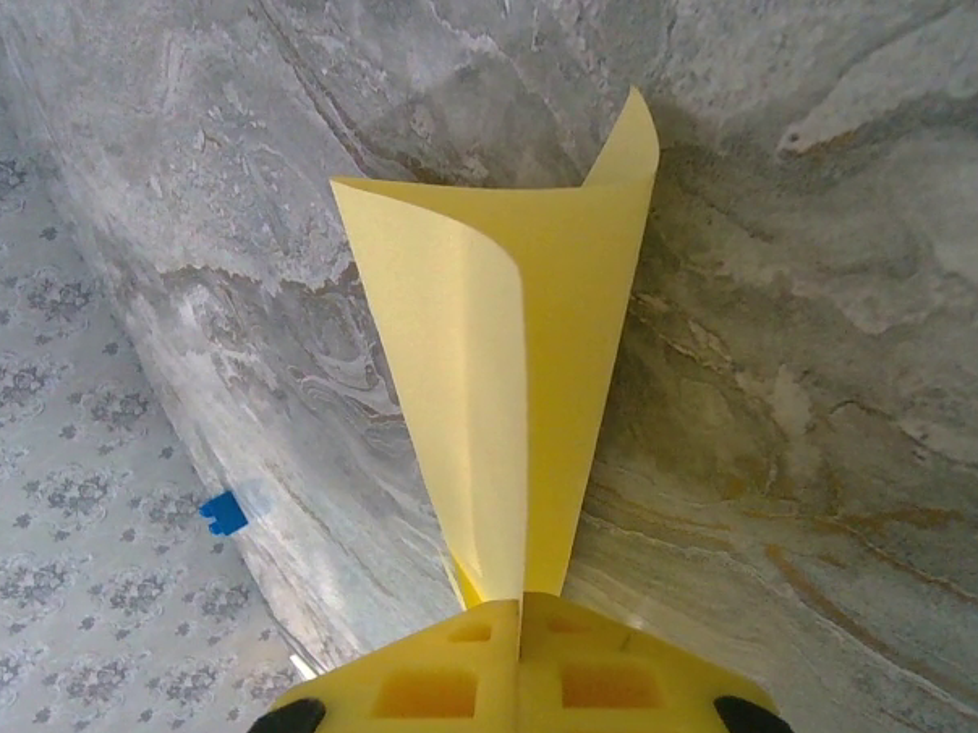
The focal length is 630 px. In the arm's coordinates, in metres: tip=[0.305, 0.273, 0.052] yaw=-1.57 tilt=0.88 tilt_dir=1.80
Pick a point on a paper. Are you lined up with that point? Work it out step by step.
Paper: at (497, 287)
Where the gripper would land if lowered straight down: (671, 508)
Offset right in the picture ≈ -0.025 m
Offset up in the picture ≈ 0.040 m
Picture right, in the arm's axes = (cos(yaw), sin(yaw)) = (cos(-1.57), sin(-1.57)) = (0.001, -1.000)
Picture up, in the arm's axes = (-sin(yaw), cos(yaw)) = (1.000, 0.001)
Move = offset right · picture right + offset up · picture up = -0.025 · (0.001, -1.000) + 0.040 · (1.000, 0.001) = (0.040, 0.025) m
Target = tip + move = (0.305, 0.273) + (0.040, 0.025) = (0.345, 0.298) m
Distance to move = √(0.040² + 0.025²) = 0.047 m
Lined up (within 0.02 m)? 0.047 ≥ 0.02, so no
